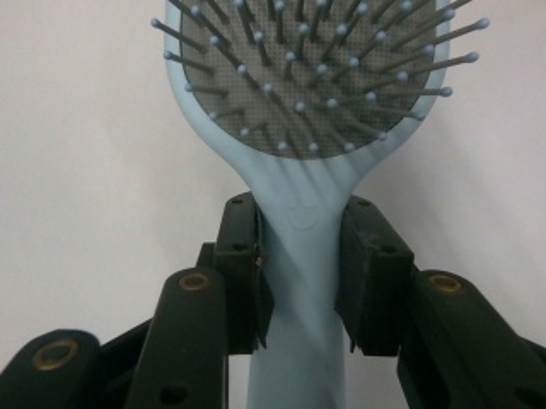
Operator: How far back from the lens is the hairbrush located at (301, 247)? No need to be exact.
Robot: ~3 inches
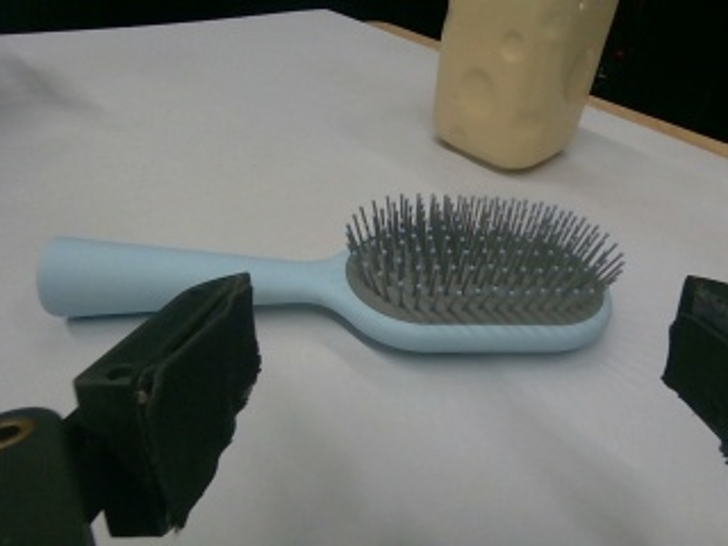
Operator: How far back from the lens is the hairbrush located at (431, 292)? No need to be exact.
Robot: ~7 inches
